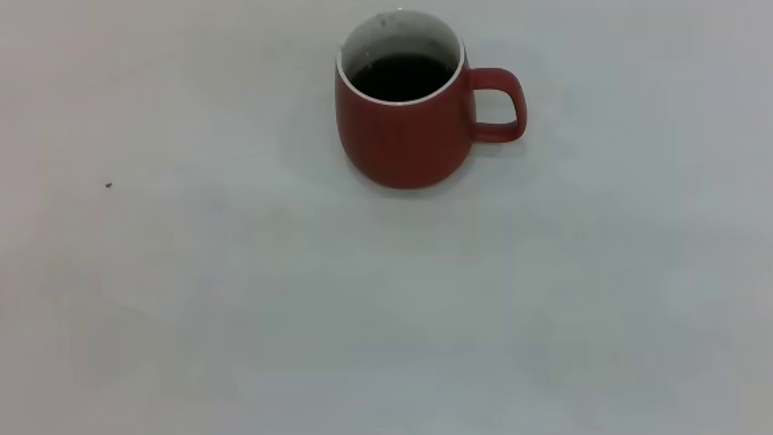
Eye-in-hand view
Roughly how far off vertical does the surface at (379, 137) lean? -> 1 deg
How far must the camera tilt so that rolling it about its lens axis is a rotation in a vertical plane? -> 56 deg
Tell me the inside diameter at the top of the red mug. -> 7.7 cm
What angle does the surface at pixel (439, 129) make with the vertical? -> 1 deg
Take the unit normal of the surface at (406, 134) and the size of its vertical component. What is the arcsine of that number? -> 2 deg
